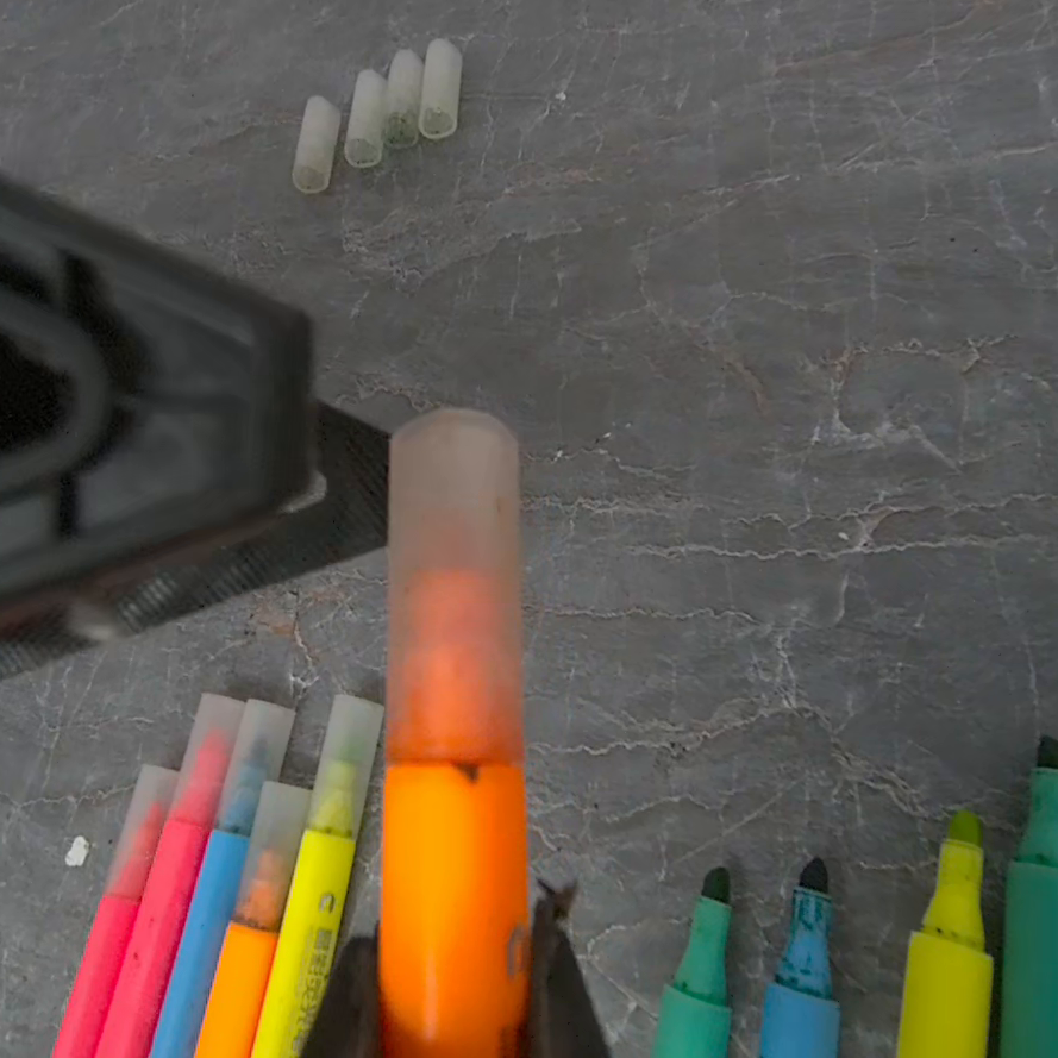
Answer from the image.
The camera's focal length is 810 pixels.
need width of the translucent pen cap at <457, 632>
Give it in centimeters. Number only. 1.4
Estimate how far from the lens the orange pen at <457, 875> is. Give it in centimeters. Number only. 7.8
I'd like the distance from the camera to the translucent pen cap at <457, 632>. Give it in centimeters. Number only. 8.4
how long is the translucent pen cap at <457, 632> actually, not in the image
Give it in centimeters. Number only. 3.6
